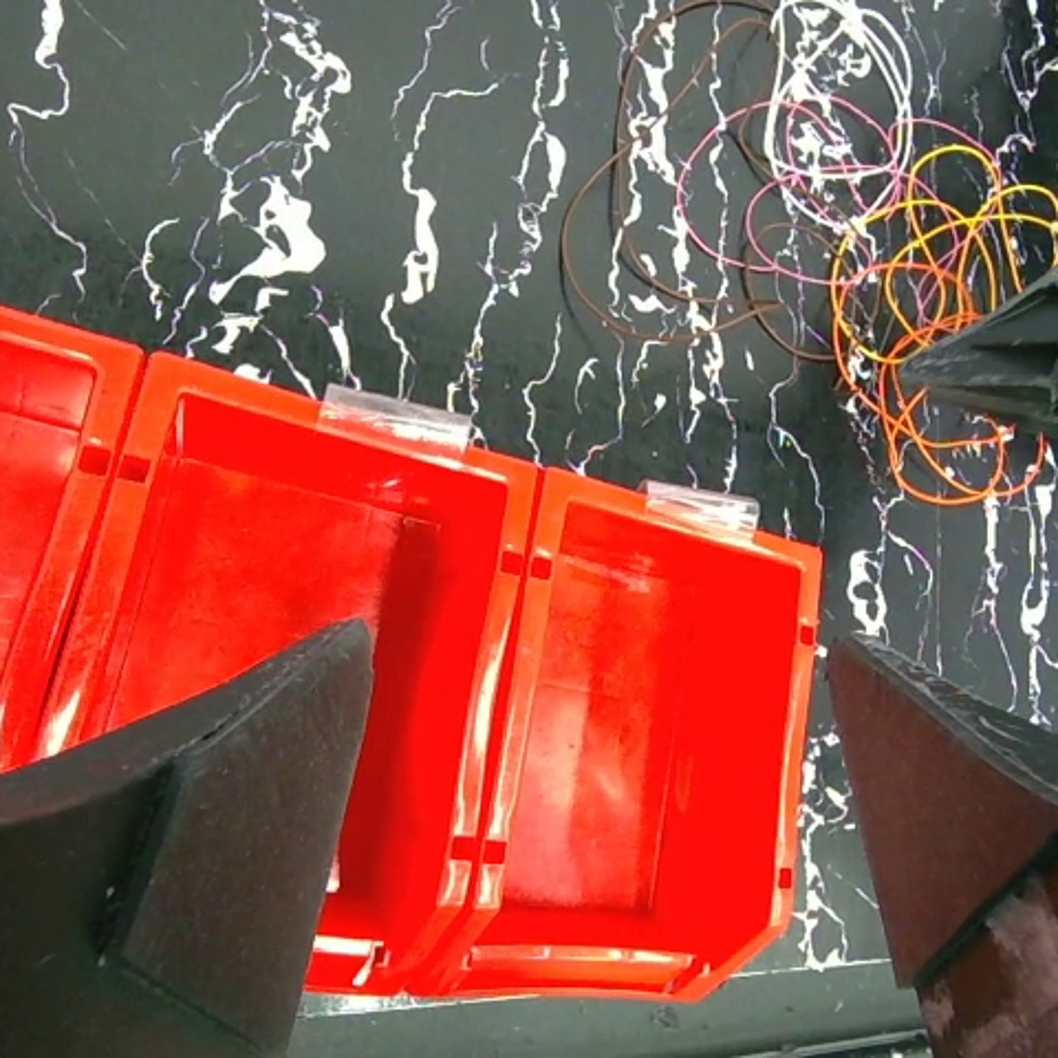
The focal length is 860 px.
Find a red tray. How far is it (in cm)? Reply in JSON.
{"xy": [640, 860], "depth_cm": 36.3}
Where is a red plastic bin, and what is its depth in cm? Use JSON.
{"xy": [18, 397], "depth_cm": 26.5}
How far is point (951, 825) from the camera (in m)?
0.10
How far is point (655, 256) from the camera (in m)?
0.42
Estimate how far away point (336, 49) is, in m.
0.36
